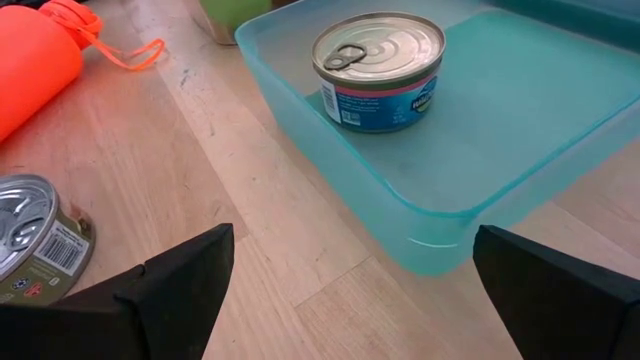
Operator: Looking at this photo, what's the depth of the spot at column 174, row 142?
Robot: 9.8 in
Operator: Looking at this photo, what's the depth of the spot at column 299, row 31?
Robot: 9.0 in
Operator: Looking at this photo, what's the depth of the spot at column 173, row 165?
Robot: 9.2 in
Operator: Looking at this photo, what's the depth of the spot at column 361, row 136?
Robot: 8.8 in
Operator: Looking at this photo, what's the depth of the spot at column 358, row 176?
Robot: 5.3 in
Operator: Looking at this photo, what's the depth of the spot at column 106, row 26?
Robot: 17.1 in
